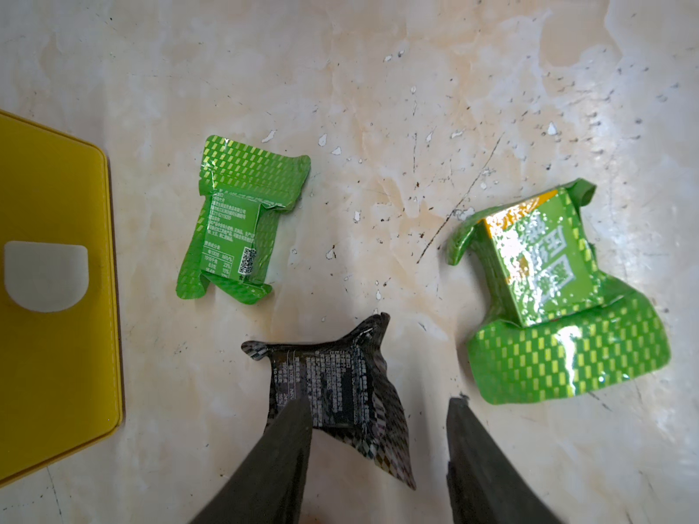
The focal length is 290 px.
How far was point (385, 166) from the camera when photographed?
0.149 m

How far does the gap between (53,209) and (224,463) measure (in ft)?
0.588

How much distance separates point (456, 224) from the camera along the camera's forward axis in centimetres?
13.4

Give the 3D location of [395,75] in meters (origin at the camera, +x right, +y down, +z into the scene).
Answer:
(0.025, -0.092, 0.150)

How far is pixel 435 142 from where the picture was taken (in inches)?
5.50

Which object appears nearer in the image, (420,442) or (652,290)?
(652,290)

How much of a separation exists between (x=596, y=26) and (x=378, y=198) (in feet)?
0.383

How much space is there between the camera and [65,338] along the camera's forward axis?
7.50 inches

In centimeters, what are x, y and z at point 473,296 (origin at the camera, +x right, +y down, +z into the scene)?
(5.6, 1.4, 12.9)

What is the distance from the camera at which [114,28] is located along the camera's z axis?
9.58 inches

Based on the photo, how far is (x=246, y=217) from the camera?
0.158 m

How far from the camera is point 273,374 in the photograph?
146 mm

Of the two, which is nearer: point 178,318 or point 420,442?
point 420,442

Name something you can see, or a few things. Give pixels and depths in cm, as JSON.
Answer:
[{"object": "boxier green packet", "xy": [547, 291], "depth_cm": 10.1}, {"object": "flat green cookie", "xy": [235, 217], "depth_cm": 16.1}]

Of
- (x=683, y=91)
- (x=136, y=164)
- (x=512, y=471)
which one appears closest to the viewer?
(x=512, y=471)

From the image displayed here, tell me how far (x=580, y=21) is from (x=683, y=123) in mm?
58

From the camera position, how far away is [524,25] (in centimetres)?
12.6

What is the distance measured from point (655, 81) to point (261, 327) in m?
0.212
